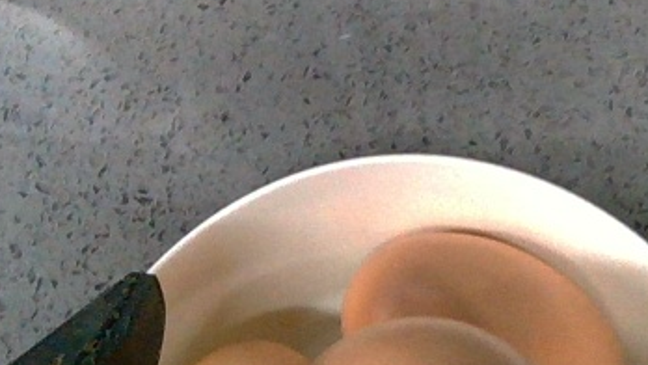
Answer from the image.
Seen from the wrist camera, the egg located at (459, 276) is offset from the fingertips by 0.004 m to the right.
